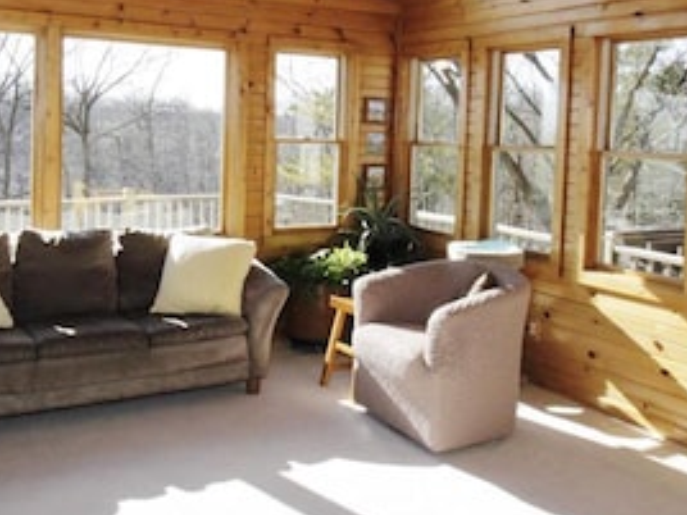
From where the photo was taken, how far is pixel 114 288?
4.71 metres

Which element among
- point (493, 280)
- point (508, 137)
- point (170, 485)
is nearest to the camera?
point (170, 485)

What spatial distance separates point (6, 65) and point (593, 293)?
176 inches

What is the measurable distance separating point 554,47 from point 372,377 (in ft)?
7.77

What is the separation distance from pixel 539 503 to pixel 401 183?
3.29m

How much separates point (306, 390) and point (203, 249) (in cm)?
103

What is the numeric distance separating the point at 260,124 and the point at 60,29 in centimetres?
156

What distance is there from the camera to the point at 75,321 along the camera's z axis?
14.5 ft

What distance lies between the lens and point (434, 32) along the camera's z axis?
5.99m

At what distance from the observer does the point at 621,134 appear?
483cm

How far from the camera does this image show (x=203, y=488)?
3524mm

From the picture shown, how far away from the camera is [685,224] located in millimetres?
4410

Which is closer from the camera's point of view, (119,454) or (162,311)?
(119,454)

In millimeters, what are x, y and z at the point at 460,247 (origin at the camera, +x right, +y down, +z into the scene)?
(721, -77, 5225)

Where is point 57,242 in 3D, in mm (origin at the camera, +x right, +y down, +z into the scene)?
(-1634, -92, 4573)

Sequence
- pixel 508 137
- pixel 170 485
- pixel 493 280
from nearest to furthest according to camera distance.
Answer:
pixel 170 485
pixel 493 280
pixel 508 137

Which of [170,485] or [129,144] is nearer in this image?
[170,485]

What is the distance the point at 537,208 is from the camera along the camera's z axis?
5.41 metres

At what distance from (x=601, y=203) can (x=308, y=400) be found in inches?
81.3

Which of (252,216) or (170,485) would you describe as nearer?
(170,485)

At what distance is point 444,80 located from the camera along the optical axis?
20.0 ft

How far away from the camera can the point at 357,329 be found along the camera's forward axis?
4.56 m

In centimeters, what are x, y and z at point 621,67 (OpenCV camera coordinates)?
(160, -111, 479)
